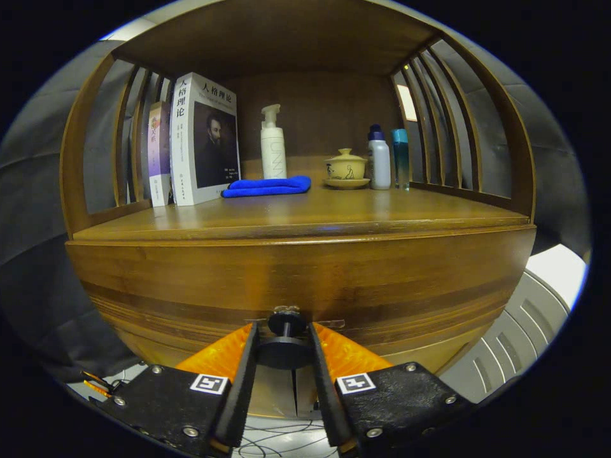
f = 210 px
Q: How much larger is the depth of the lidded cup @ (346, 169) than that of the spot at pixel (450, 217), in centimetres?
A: About 20.5 centimetres.
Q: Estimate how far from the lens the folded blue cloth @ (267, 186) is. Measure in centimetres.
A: About 32.1 centimetres.
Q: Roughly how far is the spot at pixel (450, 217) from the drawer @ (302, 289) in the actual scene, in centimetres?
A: About 12.8 centimetres.
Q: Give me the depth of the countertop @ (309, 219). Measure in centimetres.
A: About 13.8 centimetres.
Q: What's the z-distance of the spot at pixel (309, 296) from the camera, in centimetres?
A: About 12.4 centimetres.
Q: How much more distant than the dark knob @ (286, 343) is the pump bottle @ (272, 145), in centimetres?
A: About 24.7 centimetres.
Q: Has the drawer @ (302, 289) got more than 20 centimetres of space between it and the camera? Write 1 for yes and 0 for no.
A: 0
